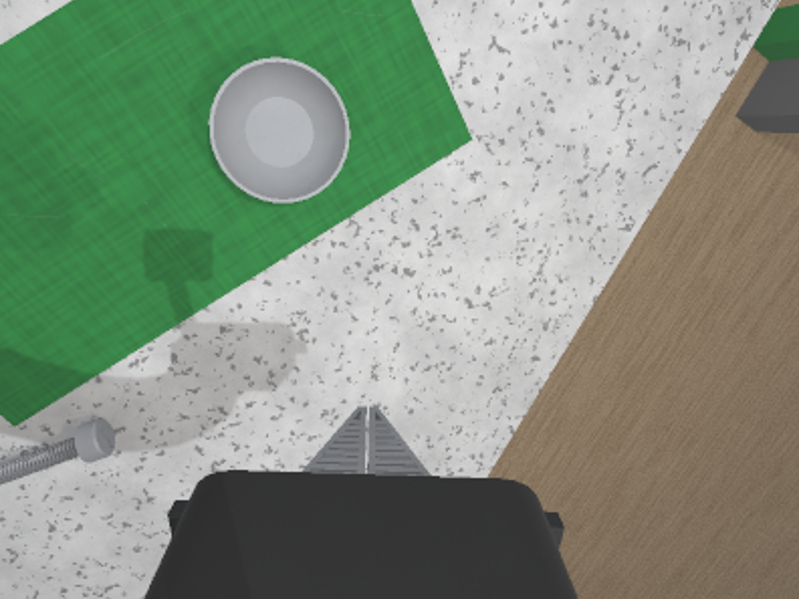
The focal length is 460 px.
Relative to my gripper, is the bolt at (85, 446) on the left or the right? Left.
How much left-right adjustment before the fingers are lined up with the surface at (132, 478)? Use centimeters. 25.2 cm left.
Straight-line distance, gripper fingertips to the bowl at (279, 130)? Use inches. Roughly 11.8 in.
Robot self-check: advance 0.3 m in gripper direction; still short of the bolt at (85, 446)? No.
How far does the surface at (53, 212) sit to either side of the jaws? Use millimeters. 269 mm left.
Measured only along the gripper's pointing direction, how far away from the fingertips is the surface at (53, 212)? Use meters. Roughly 0.231 m.
